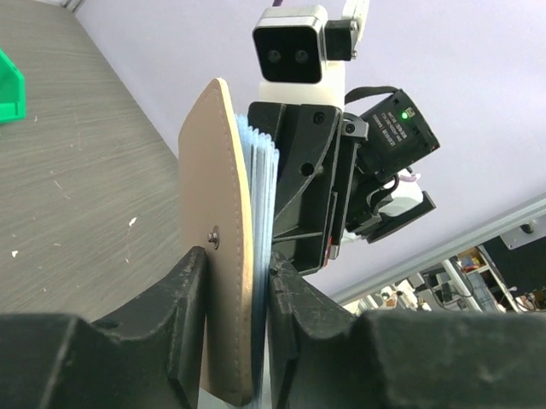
Q: Which one is less deep in the scene, the spot at (402, 87) or the spot at (105, 296)?
A: spot at (105, 296)
Q: How far away from the viewer does the spot at (145, 358) sit in centimeters?
A: 5.1
Q: how far away is the spot at (253, 142) from the camera in this shot
(Unit: centimeters)
A: 13.2
